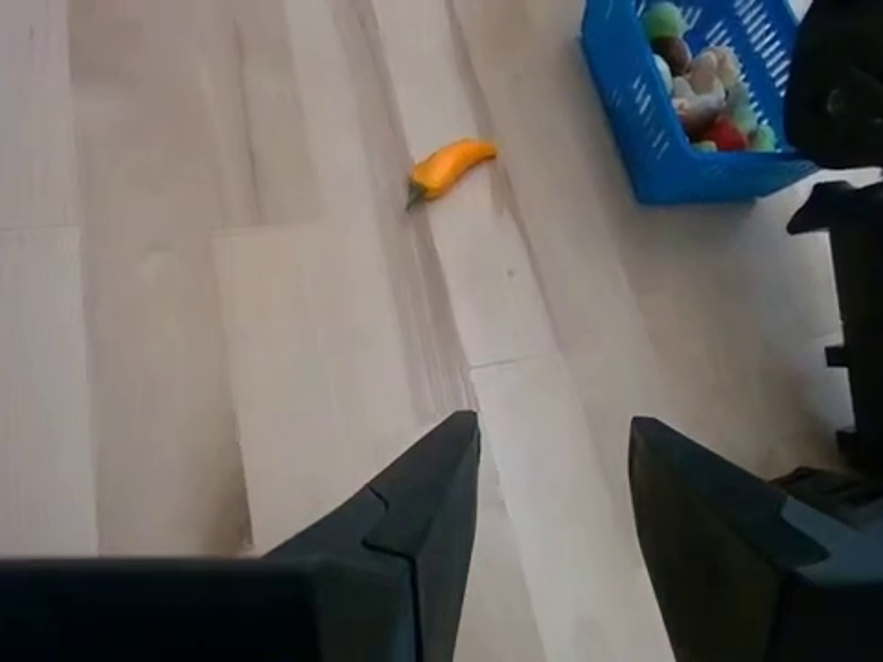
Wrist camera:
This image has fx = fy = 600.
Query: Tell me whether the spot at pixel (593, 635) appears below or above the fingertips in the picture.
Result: The spot at pixel (593, 635) appears below the fingertips in the picture.
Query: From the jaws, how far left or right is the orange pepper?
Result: Just about 42mm to the left.
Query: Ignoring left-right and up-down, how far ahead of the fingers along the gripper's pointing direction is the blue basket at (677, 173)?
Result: About 206mm.
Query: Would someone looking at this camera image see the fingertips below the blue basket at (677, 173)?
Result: Yes.
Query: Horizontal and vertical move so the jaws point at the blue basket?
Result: You'd go 74mm to the right and 27mm up.
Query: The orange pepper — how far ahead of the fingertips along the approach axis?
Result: About 191mm, forward only.
